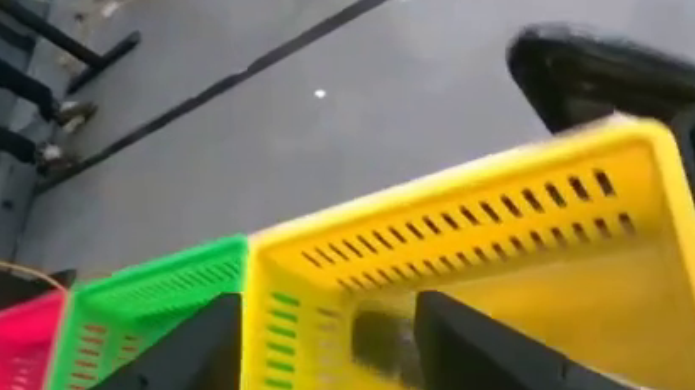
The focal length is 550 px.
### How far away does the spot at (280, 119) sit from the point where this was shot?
1834 mm

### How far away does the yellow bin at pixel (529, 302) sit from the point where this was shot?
202 mm

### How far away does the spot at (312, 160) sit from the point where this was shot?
1642 mm

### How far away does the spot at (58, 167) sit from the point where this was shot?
2917 mm

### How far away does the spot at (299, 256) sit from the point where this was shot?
225 mm

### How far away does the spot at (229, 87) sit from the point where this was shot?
2129 mm

